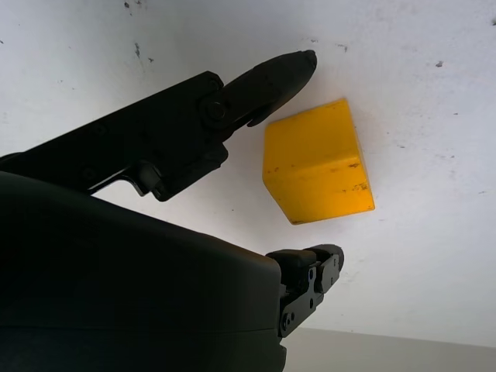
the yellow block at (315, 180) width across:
4.8 cm
